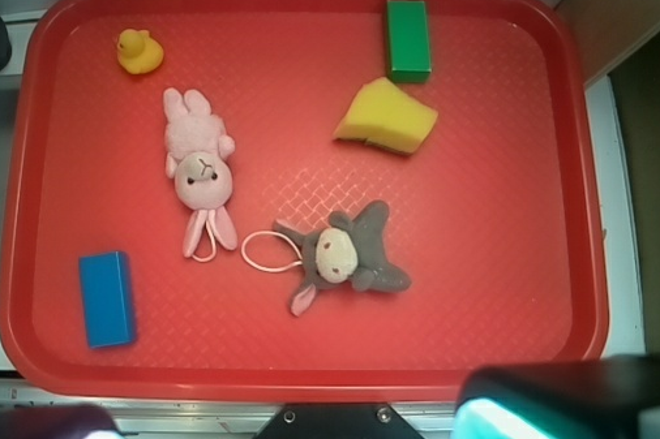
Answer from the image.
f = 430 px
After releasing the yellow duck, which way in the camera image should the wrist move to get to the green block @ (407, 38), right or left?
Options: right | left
right

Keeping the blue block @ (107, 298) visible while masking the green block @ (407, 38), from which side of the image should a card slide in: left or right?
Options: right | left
right

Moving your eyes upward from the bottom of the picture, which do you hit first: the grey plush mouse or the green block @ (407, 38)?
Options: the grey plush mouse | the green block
the grey plush mouse

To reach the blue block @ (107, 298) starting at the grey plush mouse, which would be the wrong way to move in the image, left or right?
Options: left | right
right

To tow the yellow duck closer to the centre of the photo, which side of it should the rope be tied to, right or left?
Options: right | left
right

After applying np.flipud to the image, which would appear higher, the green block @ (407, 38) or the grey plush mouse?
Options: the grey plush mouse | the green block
the grey plush mouse

